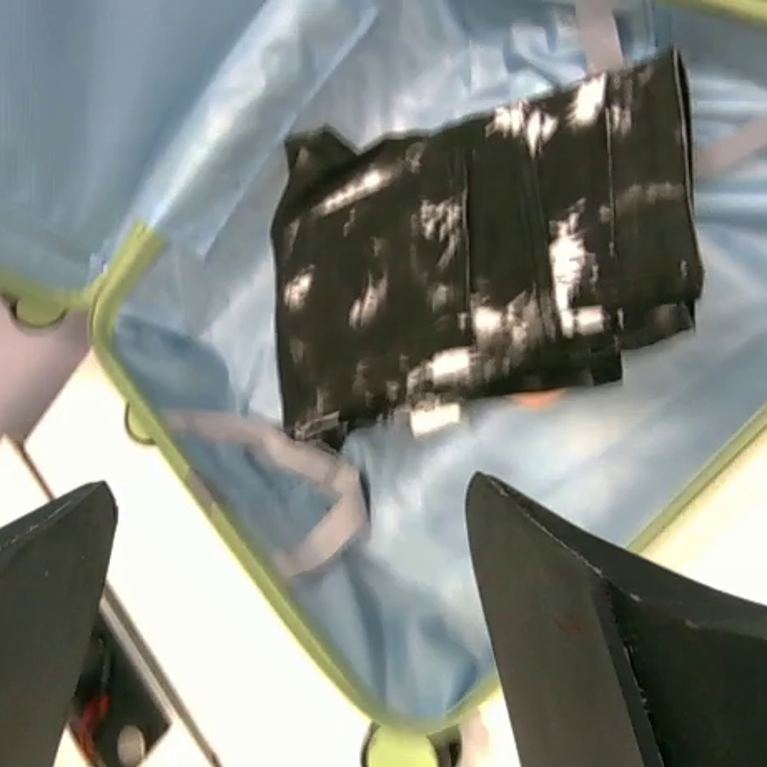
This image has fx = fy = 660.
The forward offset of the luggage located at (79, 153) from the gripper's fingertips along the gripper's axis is 37.6 centimetres.
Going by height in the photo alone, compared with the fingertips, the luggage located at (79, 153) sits higher.
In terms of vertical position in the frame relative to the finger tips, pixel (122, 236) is further up.
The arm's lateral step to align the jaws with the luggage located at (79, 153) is 16.7 centimetres to the left.
